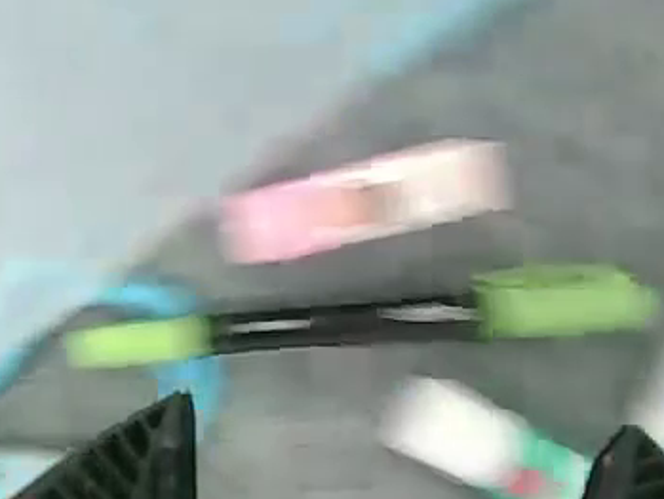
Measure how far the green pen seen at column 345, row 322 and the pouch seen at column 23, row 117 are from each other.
Roughly 89 mm.
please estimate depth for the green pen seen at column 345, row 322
203 mm, roughly.
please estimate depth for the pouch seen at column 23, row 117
196 mm, roughly.
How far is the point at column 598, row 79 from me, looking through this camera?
It's roughly 217 mm from the lens.
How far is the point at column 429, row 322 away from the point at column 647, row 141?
~71 mm
